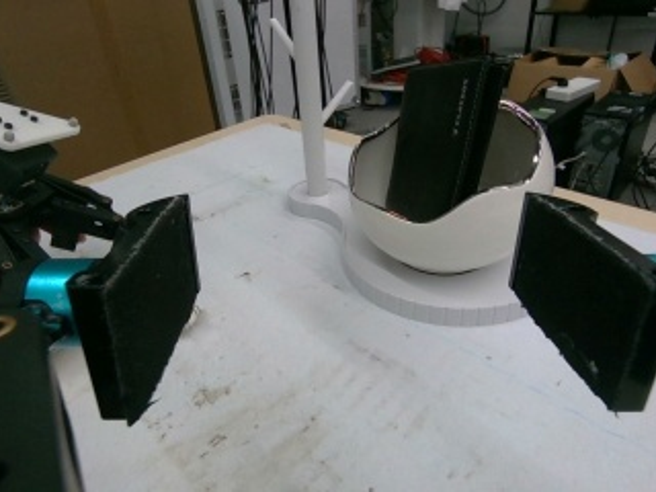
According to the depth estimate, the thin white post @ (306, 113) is 386 millimeters from the camera.
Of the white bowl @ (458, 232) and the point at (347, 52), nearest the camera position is the white bowl @ (458, 232).
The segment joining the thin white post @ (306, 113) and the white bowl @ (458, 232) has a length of 191 millimeters.
